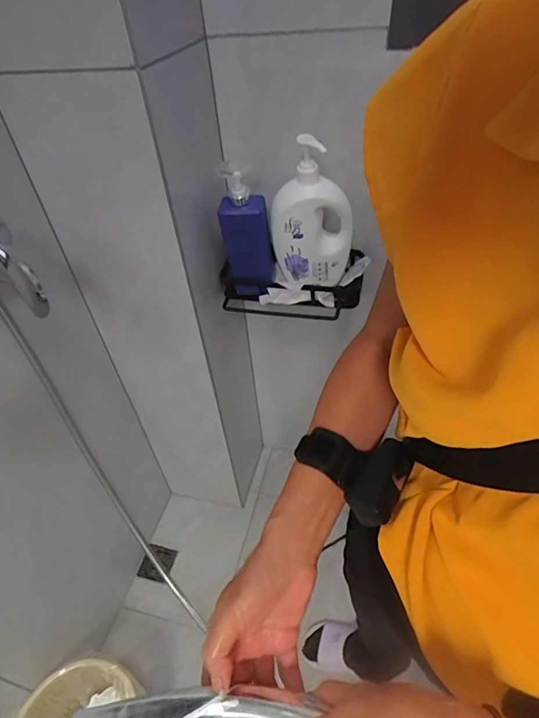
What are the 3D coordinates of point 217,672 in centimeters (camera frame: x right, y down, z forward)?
(-3.7, 22.1, 30.3)

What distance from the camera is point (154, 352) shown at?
3.316ft

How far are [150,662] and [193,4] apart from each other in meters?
1.381

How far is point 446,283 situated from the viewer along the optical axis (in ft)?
0.737

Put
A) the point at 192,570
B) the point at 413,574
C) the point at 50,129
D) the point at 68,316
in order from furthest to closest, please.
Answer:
1. the point at 192,570
2. the point at 68,316
3. the point at 50,129
4. the point at 413,574

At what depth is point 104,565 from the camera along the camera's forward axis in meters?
1.167

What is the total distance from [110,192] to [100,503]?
0.686 meters

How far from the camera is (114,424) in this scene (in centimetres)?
104.7

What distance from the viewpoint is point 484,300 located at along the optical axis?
0.208 metres

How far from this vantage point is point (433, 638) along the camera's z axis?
0.316m

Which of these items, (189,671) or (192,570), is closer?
(189,671)

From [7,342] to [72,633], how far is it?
0.837 m

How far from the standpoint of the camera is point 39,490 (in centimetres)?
82.2

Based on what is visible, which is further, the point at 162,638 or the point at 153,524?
the point at 153,524

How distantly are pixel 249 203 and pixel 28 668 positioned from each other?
43.96 inches

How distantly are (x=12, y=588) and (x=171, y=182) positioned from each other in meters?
0.798

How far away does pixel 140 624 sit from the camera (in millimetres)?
1146

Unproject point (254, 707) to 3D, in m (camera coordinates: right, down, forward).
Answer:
(-0.010, 0.246, 0.304)

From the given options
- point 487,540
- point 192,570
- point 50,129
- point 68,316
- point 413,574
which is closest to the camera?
point 487,540

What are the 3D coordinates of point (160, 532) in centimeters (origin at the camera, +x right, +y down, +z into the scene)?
(-34.0, 54.0, 133.6)

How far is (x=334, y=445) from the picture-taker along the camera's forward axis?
1.207 ft

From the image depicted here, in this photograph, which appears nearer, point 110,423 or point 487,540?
point 487,540

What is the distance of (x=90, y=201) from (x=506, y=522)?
0.873 m
